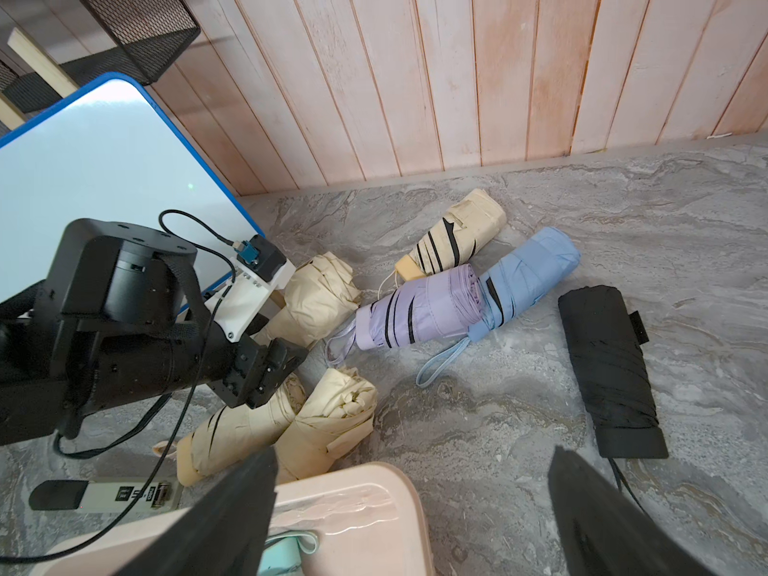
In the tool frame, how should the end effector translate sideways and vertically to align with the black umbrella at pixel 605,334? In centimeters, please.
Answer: right 18.7 centimeters; down 9.7 centimeters
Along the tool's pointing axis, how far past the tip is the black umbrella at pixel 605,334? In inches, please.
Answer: 8.1 inches
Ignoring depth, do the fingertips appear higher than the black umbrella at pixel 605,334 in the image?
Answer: no
